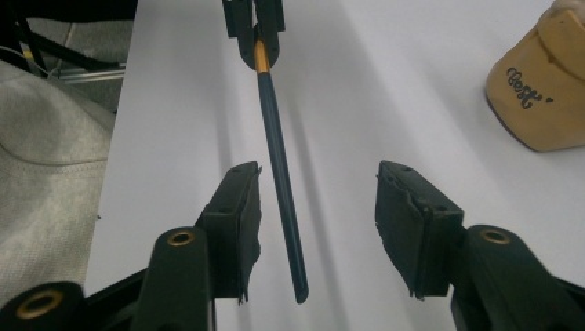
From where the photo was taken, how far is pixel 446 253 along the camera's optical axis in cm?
7.2

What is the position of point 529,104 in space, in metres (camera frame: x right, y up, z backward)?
(0.157, 0.041, -0.197)

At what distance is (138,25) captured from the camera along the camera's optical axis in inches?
11.62

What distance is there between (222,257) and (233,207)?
0.48 inches

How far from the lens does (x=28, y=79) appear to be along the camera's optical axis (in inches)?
10.38

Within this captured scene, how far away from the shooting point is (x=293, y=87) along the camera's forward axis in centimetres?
24.8

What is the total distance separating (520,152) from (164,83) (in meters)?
0.279

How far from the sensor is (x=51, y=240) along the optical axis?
7.39 inches

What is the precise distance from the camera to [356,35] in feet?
0.939

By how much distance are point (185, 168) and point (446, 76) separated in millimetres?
225

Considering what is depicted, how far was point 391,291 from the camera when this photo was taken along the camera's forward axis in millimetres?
162

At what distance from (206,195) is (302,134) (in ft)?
0.265

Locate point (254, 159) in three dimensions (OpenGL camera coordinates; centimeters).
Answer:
(-2.6, 0.4, -20.9)

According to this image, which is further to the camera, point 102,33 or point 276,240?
point 102,33

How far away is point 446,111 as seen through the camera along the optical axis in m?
0.234

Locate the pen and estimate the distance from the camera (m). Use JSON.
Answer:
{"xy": [280, 166], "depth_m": 0.143}

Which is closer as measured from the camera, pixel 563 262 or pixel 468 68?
pixel 563 262

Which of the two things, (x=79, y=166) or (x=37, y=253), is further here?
(x=79, y=166)
